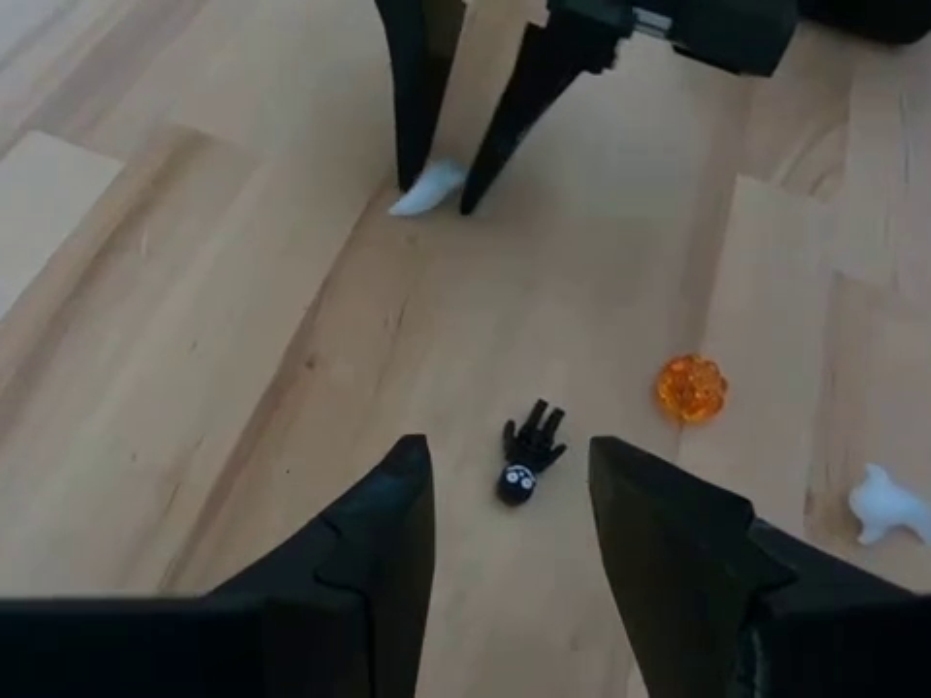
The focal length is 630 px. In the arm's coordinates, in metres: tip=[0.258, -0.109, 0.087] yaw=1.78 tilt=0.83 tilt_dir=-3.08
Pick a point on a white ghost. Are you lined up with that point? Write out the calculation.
White ghost: pixel (885, 505)
Where the gripper would land if it went straight down: (451, 557)
Error right in the picture ≈ 0.146 m
Error up in the picture ≈ 0.018 m
Picture right, in the arm's axes = (cos(yaw), sin(yaw)) = (cos(1.78), sin(1.78)) = (-0.208, 0.978)
Picture up, in the arm's axes = (-sin(yaw), cos(yaw)) = (-0.978, -0.208)
Move = error right * picture right + error up * picture up = 0.146 * (-0.208, 0.978) + 0.018 * (-0.978, -0.208) = (-0.048, 0.139) m
Target = tip + move = (0.258, -0.109) + (-0.048, 0.139) = (0.210, 0.030) m
Distance to move = sqrt((-0.048)^2 + 0.139^2) = 0.147 m
Lined up (within 0.02 m)? 0.147 >= 0.02, so no
